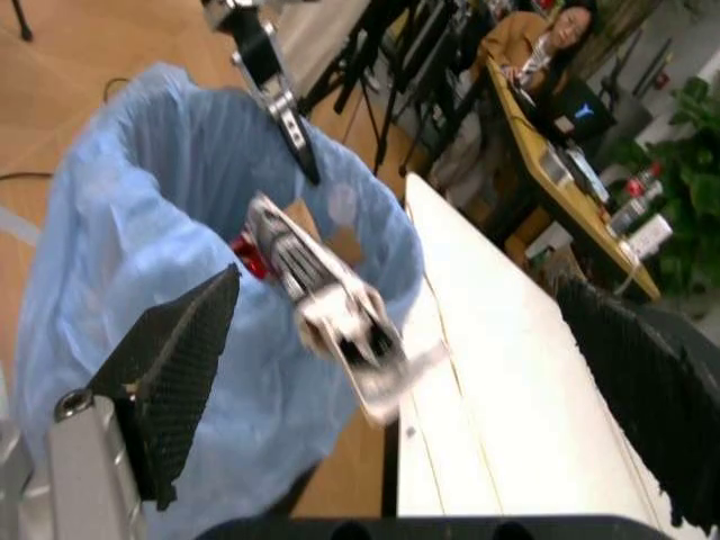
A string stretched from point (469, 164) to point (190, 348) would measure 230.9 centimeters.
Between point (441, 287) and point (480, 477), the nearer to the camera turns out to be point (480, 477).
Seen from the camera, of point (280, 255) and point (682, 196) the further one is point (682, 196).
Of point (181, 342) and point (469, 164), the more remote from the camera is point (469, 164).
